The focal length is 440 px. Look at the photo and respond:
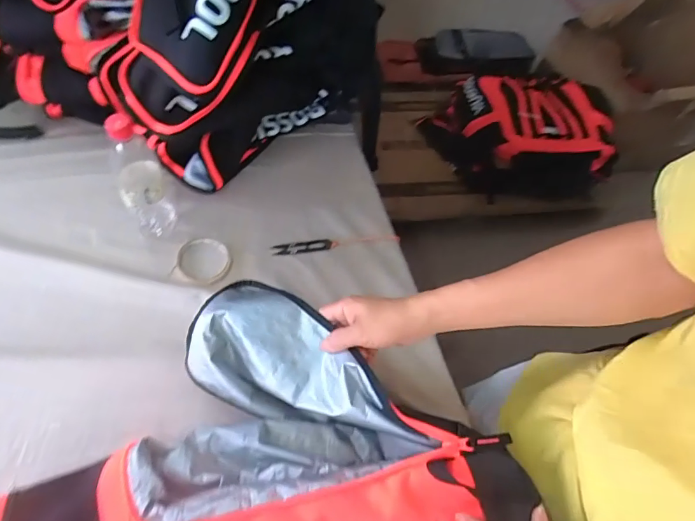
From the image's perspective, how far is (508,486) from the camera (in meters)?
0.48

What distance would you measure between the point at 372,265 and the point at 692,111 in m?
1.56

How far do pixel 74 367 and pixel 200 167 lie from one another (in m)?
0.36

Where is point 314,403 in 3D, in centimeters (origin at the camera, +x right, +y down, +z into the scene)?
(-4.3, 16.9, 52.7)

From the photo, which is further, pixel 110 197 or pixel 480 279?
pixel 110 197

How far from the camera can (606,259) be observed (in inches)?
17.94

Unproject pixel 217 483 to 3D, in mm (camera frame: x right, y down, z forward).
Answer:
(-145, 245, 482)

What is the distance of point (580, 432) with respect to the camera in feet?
1.48

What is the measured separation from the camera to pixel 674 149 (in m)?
1.83

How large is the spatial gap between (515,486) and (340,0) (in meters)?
0.68

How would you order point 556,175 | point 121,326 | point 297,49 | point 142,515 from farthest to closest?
point 556,175 → point 297,49 → point 121,326 → point 142,515

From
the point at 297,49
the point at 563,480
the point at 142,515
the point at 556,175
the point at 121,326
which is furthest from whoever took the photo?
the point at 556,175

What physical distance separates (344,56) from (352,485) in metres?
0.68

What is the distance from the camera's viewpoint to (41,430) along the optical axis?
0.51m

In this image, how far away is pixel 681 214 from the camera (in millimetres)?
376

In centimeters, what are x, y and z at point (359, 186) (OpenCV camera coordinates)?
(1.8, -13.8, 82.5)

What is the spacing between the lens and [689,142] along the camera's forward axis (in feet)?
6.03

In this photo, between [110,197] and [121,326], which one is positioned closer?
[121,326]

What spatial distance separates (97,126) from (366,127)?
0.51 metres

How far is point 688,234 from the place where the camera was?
364 mm

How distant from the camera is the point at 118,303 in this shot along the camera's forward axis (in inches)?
23.80

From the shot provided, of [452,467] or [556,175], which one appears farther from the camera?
[556,175]

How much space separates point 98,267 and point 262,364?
305 mm
